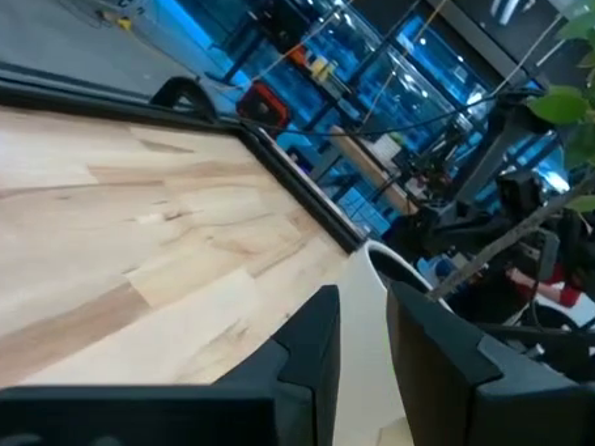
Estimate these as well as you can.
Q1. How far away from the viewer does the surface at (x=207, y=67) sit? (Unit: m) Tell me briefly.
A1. It's about 3.94 m away.

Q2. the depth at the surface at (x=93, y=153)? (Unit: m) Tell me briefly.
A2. Roughly 0.42 m from the viewpoint.

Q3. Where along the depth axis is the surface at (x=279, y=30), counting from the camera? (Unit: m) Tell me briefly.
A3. 3.73 m.

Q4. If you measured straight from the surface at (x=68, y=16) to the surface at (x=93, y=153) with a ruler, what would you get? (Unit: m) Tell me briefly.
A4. About 3.18 m, straight-line.

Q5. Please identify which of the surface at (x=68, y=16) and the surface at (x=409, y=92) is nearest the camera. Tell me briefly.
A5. The surface at (x=68, y=16) is closer to the camera.

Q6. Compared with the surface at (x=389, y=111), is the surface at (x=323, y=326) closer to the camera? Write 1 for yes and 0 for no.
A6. 1

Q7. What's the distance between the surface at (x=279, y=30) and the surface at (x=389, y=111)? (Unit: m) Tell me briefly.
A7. I'd say 1.20 m.

